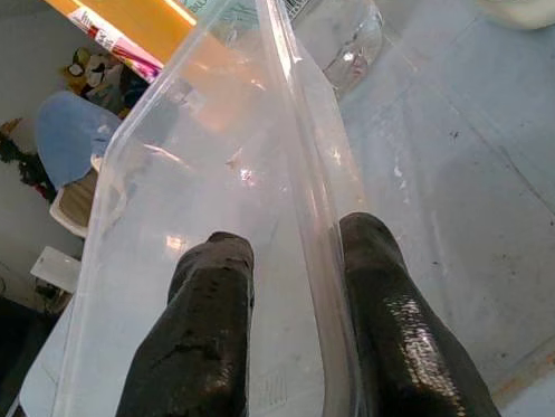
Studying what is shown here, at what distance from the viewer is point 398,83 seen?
189 millimetres

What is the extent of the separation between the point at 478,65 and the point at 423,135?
30 mm

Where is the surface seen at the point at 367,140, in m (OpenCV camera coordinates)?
(0.036, -0.027, 0.185)

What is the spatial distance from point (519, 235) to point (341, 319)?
0.066m

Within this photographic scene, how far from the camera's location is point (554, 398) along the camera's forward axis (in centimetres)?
9.4

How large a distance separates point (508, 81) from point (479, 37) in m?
0.030

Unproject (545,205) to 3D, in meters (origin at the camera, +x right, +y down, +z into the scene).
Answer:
(0.068, -0.001, 0.118)

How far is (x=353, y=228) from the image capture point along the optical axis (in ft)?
0.313

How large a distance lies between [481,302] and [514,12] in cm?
8.8

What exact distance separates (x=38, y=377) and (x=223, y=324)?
1.130ft

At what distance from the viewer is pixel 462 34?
17.6 cm

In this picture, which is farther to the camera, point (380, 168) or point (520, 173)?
point (380, 168)

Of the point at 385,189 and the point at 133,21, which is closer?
the point at 385,189

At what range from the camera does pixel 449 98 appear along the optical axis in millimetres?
162

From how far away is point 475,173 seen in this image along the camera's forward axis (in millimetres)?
137

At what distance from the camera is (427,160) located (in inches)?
6.11

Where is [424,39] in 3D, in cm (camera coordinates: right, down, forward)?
(6.1, -7.0, 19.1)

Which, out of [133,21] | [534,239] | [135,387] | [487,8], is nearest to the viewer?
[135,387]

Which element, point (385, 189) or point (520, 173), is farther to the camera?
point (385, 189)

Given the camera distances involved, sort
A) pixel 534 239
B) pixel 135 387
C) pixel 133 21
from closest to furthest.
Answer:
pixel 135 387
pixel 534 239
pixel 133 21

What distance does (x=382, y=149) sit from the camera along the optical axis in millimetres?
176

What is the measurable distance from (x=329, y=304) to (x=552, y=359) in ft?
0.181

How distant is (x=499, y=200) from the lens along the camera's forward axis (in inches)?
5.02
